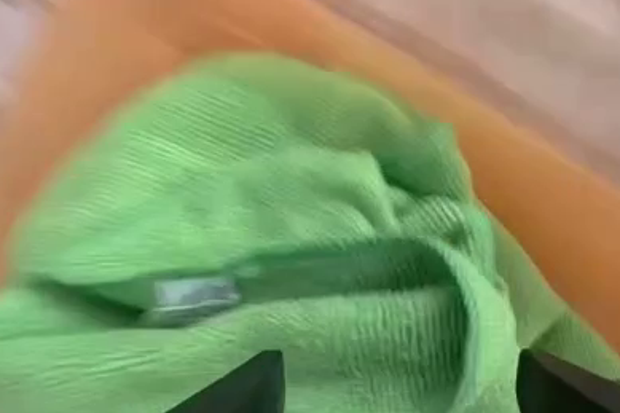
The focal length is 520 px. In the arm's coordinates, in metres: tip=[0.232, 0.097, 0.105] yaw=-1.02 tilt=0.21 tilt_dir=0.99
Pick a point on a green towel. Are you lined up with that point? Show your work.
Green towel: at (287, 314)
Where the gripper would land: (409, 342)
Error right in the picture: about -0.032 m
Error up in the picture: about 0.005 m
Picture right, in the arm's axes = (cos(yaw), sin(yaw)) = (cos(-1.02), sin(-1.02)) = (0.523, -0.852)
Picture up, in the arm's axes = (-sin(yaw), cos(yaw)) = (0.852, 0.523)
Move = error right * picture right + error up * picture up = -0.032 * (0.523, -0.852) + 0.005 * (0.852, 0.523) = (-0.012, 0.030) m
New position = tip + move = (0.232, 0.097) + (-0.012, 0.030) = (0.220, 0.127) m
Distance to move = sqrt((-0.012)^2 + 0.030^2) = 0.032 m
Lined up (within 0.02 m)? 0.032 >= 0.02, so no
